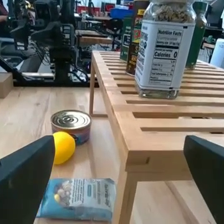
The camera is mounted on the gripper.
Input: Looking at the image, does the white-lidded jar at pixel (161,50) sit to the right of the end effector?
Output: yes
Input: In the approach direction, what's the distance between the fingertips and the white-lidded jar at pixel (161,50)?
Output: 10.6 centimeters
